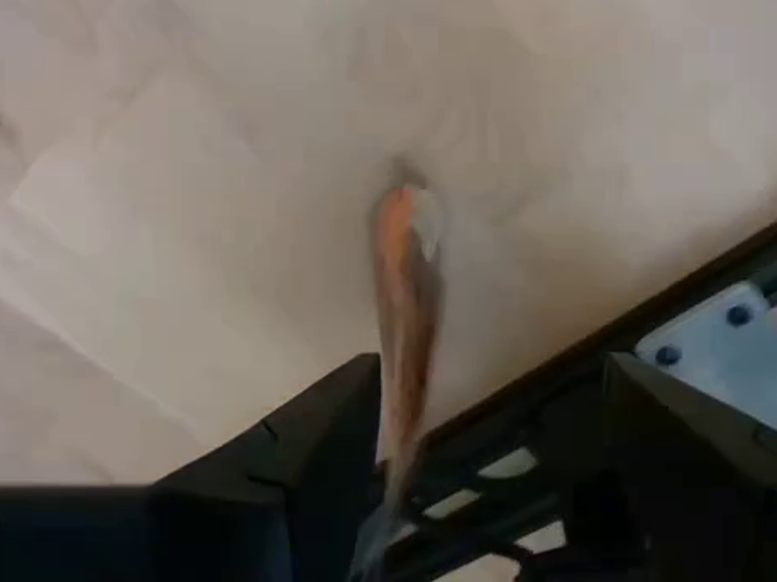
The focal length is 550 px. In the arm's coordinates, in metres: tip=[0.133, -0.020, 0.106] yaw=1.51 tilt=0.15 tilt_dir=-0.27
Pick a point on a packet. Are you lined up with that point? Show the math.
Packet: pixel (403, 312)
Spot straight below the gripper: (478, 184)
Error right in the picture: about -0.030 m
Error up in the picture: about -0.053 m
Picture right, in the arm's axes = (cos(yaw), sin(yaw)) = (cos(1.51), sin(1.51)) = (0.061, 0.998)
Picture up, in the arm's axes = (-sin(yaw), cos(yaw)) = (-0.998, 0.061)
Move = error right * picture right + error up * picture up = -0.030 * (0.061, 0.998) + (-0.053) * (-0.998, 0.061) = (0.051, -0.033) m
New position = tip + move = (0.133, -0.020) + (0.051, -0.033) = (0.184, -0.053) m
Length of the move = sqrt(0.051^2 + (-0.033)^2) = 0.061 m
Lined up (within 0.02 m)? 0.061 >= 0.02, so no
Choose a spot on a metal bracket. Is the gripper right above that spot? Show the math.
Metal bracket: pixel (728, 371)
Spot straight below the gripper: (478, 184)
Error right in the picture: about 0.101 m
Error up in the picture: about -0.069 m
Picture right, in the arm's axes = (cos(yaw), sin(yaw)) = (cos(1.51), sin(1.51)) = (0.061, 0.998)
Picture up, in the arm's axes = (-sin(yaw), cos(yaw)) = (-0.998, 0.061)
Move = error right * picture right + error up * picture up = 0.101 * (0.061, 0.998) + (-0.069) * (-0.998, 0.061) = (0.075, 0.097) m
New position = tip + move = (0.133, -0.020) + (0.075, 0.097) = (0.208, 0.077) m
Length of the move = sqrt(0.075^2 + 0.097^2) = 0.123 m
Lined up (within 0.02 m)? 0.123 >= 0.02, so no
